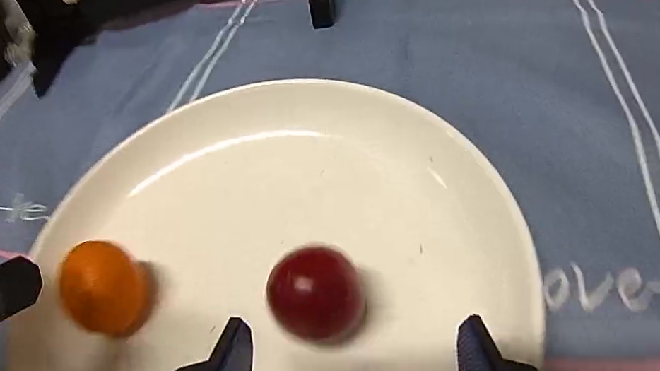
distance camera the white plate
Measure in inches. 9.2
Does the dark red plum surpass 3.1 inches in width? No.
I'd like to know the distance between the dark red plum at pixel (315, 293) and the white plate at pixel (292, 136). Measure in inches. 4.3
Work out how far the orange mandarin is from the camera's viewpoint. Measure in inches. 6.8
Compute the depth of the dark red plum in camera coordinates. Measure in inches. 6.0
